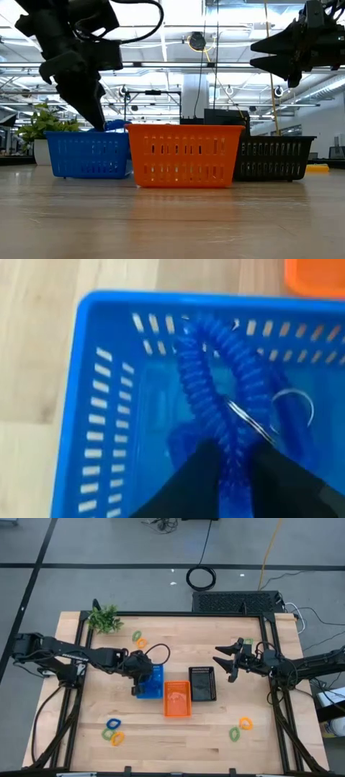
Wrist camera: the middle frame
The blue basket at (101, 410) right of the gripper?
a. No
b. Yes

a

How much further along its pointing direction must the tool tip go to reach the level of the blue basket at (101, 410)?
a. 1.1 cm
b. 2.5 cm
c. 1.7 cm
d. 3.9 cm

d

